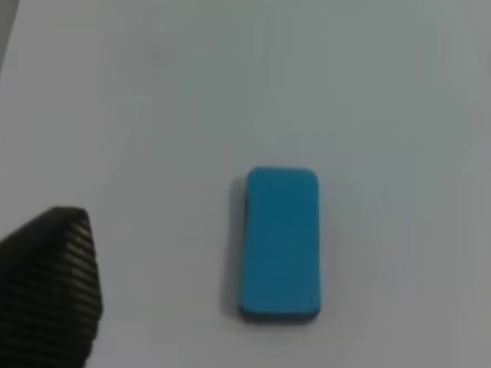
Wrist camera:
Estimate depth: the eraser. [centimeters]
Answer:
42.9 centimetres
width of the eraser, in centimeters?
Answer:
4.5 centimetres
